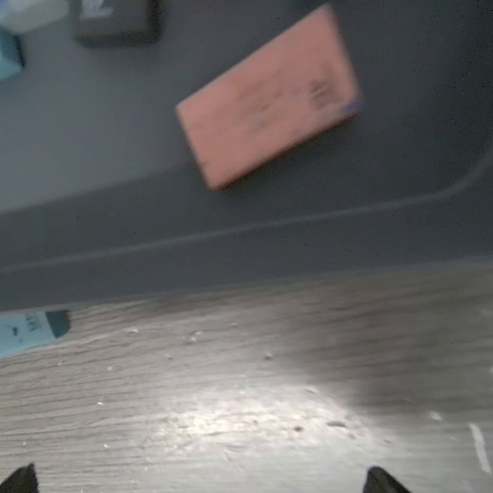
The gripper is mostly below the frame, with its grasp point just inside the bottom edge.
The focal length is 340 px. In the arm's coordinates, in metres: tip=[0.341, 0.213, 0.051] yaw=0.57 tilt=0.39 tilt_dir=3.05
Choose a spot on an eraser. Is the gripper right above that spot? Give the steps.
Eraser: pixel (14, 334)
Spot straight below the gripper: (240, 410)
Gap right in the picture ~ -0.090 m
Gap up in the picture ~ 0.023 m
Picture right, in the arm's axes = (cos(yaw), sin(yaw)) = (cos(0.57), sin(0.57)) = (0.842, 0.540)
Picture up, in the arm's axes = (-sin(yaw), cos(yaw)) = (-0.540, 0.842)
Move = gap right * picture right + gap up * picture up = -0.090 * (0.842, 0.540) + 0.023 * (-0.540, 0.842) = (-0.088, -0.029) m
Goal = tip + move = (0.341, 0.213) + (-0.088, -0.029) = (0.253, 0.184) m
Length of the move = sqrt((-0.088)**2 + (-0.029)**2) = 0.093 m
Lined up (within 0.02 m)? 0.093 >= 0.02, so no
